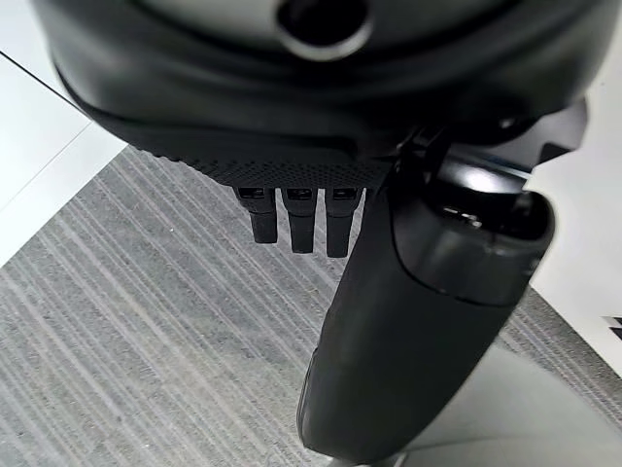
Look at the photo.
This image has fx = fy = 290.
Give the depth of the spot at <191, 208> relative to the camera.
approx. 57.4cm
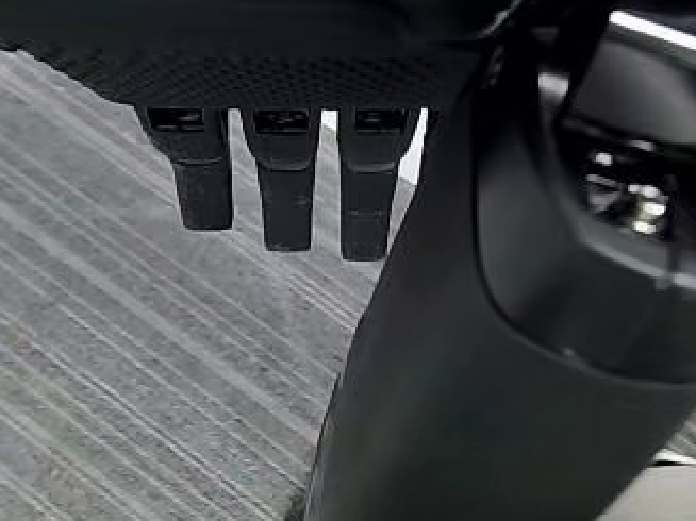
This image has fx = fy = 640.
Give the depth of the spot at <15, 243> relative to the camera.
approx. 63.2cm
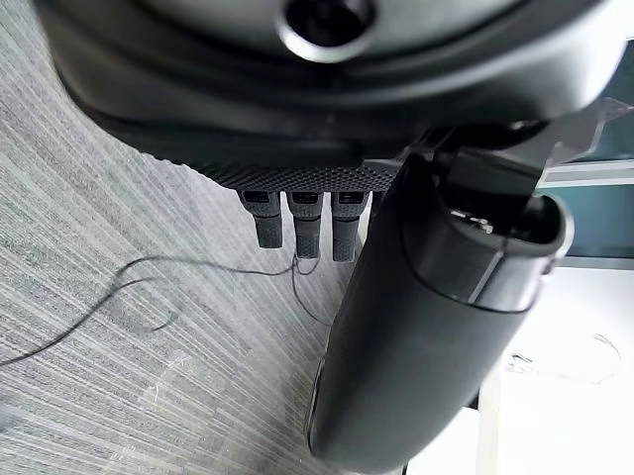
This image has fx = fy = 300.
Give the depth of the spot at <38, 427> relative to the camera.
approx. 56.6cm
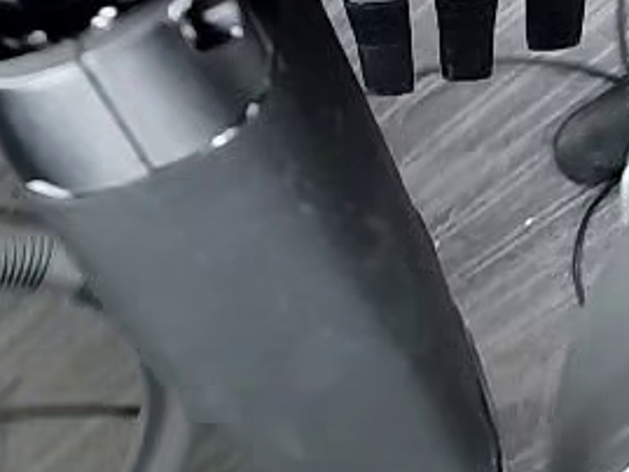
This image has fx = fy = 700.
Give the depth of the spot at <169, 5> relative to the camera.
approx. 5.7cm
